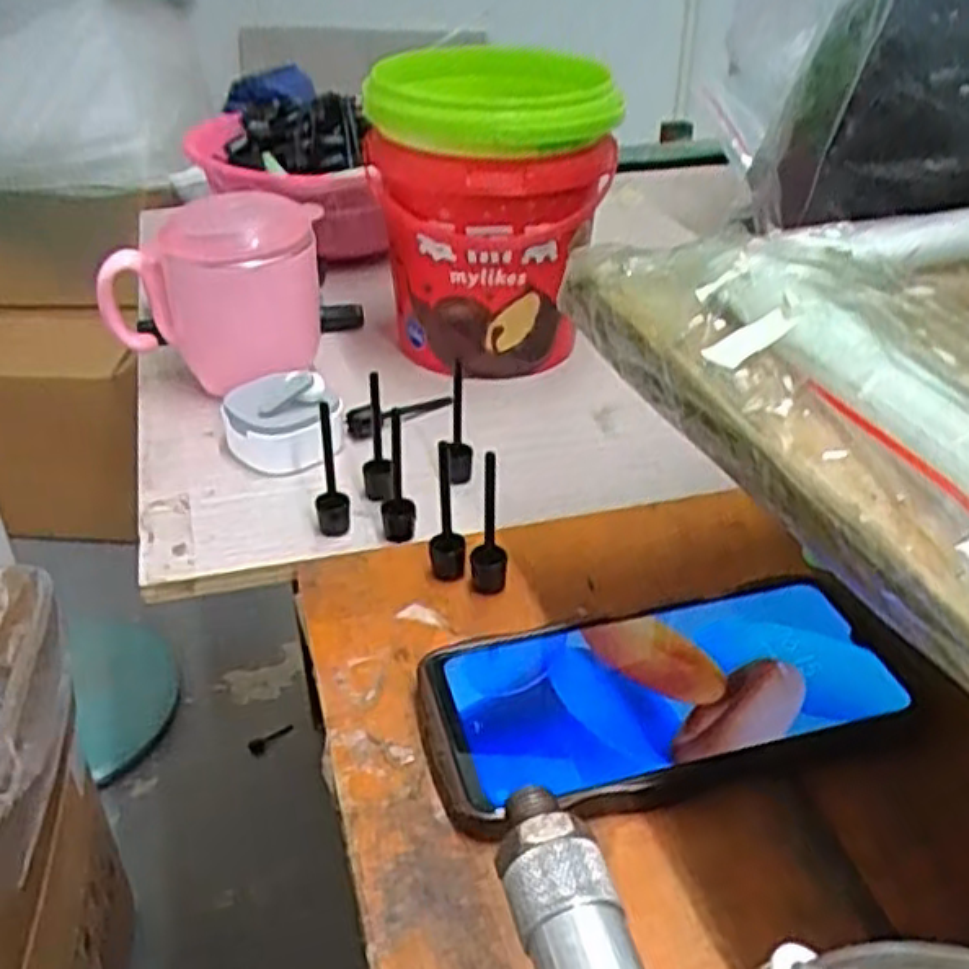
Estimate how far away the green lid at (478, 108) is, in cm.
53.7
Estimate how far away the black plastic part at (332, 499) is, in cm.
43.2
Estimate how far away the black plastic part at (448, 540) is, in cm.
39.9
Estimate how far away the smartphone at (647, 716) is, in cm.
34.9
